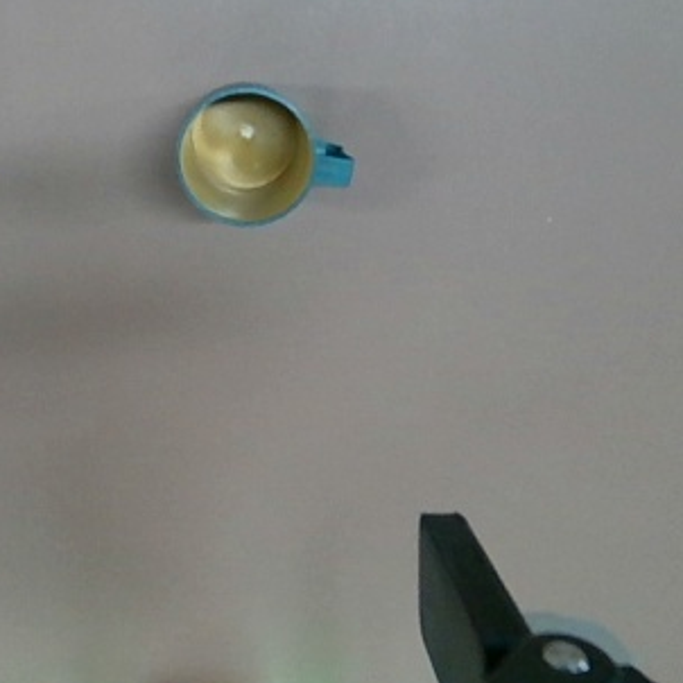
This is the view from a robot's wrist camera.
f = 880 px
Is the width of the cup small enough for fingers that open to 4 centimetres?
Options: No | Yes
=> No
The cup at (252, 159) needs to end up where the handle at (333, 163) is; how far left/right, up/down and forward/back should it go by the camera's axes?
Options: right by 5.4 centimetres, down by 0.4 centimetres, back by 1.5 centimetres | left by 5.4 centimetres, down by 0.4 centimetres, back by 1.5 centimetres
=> right by 5.4 centimetres, down by 0.4 centimetres, back by 1.5 centimetres
